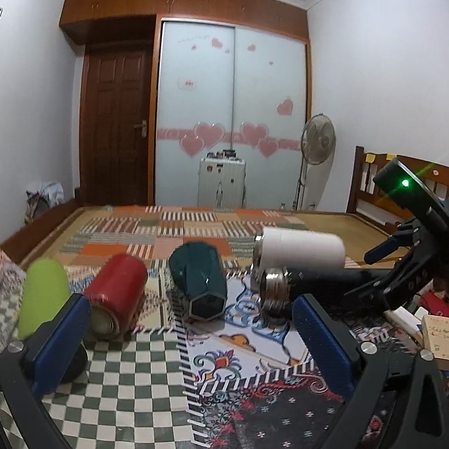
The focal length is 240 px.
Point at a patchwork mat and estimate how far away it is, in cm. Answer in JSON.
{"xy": [192, 229], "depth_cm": 109.5}
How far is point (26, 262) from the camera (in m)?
0.695
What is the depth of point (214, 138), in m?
2.093
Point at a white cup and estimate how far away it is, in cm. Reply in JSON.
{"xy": [300, 250], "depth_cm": 30.6}
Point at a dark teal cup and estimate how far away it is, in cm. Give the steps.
Position in the image: (200, 283)
Edges: (176, 288), (224, 275)
Apparent size = √((224 - 176)² + (288 - 275)²) = 50 px
True size ≈ 5.7 cm
Depth = focal length · true size / apparent size = 240 · 5.7 / 50 = 27.4 cm
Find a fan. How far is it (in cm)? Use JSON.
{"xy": [317, 138], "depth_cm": 161.9}
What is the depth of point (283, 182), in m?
2.259
